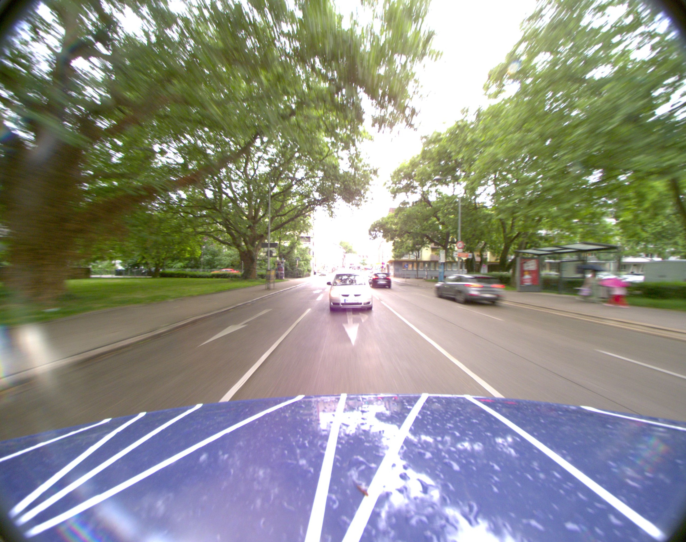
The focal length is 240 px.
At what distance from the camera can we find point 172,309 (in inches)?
376

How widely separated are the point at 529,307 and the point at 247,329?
11742 mm

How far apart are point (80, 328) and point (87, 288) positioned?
13.3 meters

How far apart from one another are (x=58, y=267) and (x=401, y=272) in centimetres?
5130

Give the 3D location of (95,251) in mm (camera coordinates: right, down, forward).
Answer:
(-8438, -757, 8186)

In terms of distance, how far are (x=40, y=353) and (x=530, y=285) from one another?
21.3m

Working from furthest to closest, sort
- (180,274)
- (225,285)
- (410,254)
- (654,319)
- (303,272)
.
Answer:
(410,254), (303,272), (180,274), (225,285), (654,319)

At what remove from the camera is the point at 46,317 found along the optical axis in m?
6.72

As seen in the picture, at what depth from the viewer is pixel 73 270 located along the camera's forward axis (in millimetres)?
7875

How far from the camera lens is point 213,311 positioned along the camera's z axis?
9426 mm

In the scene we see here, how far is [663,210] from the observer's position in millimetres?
19631

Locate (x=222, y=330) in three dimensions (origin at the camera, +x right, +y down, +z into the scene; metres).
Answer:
(-3.58, 1.68, 7.11)

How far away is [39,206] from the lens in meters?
7.36

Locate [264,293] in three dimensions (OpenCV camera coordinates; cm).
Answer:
(-542, 134, 1642)

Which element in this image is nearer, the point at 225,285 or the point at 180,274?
the point at 225,285

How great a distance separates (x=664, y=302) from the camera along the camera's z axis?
32.3ft

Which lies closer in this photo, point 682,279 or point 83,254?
point 83,254

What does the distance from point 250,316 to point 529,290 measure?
56.3 feet

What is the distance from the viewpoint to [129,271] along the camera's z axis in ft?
135

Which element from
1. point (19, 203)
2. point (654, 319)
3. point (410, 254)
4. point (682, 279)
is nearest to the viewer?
point (19, 203)

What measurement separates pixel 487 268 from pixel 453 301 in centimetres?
4974

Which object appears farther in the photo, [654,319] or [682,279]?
[682,279]

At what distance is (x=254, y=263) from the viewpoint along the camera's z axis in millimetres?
25737
